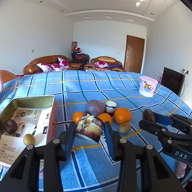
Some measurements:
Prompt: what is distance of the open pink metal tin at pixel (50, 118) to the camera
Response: It's roughly 0.152 meters from the lens.

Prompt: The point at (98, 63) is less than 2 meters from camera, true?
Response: no

